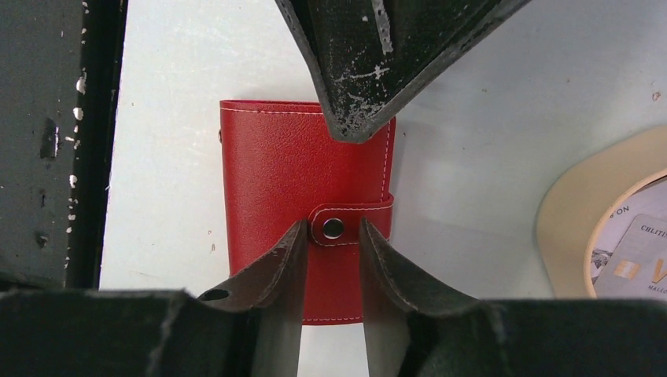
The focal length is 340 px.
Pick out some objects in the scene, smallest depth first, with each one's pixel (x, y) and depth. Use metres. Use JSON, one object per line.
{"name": "red leather wallet", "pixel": [282, 166], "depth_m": 0.140}
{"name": "beige round container", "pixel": [572, 215], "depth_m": 0.149}
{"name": "gray card", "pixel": [637, 267], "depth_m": 0.161}

